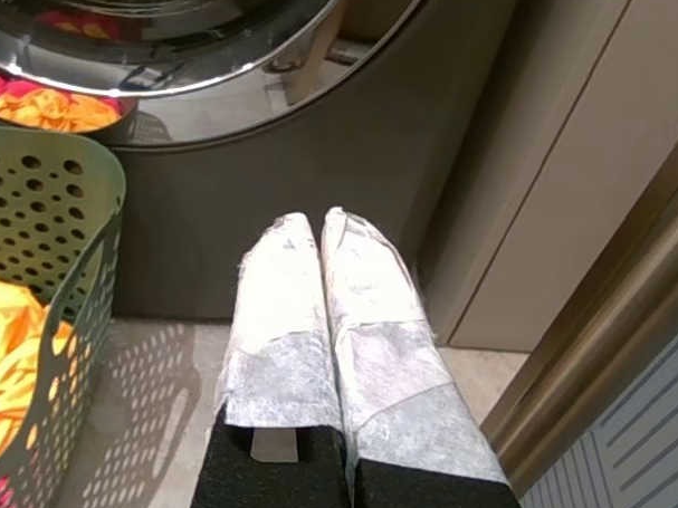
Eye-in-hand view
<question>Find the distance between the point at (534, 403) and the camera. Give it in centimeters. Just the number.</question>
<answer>41.9</answer>
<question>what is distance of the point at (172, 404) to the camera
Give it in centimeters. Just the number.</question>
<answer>81.5</answer>
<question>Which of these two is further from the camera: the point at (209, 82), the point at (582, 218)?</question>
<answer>point at (582, 218)</answer>
